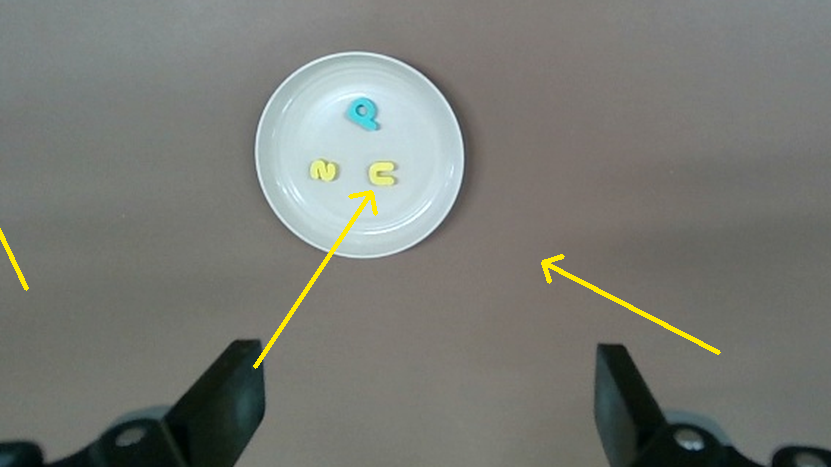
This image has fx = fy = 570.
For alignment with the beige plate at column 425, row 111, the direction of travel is left.
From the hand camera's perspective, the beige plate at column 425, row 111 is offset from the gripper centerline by 5.2 centimeters up.
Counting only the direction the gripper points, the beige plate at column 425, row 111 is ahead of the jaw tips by 38.9 centimeters.
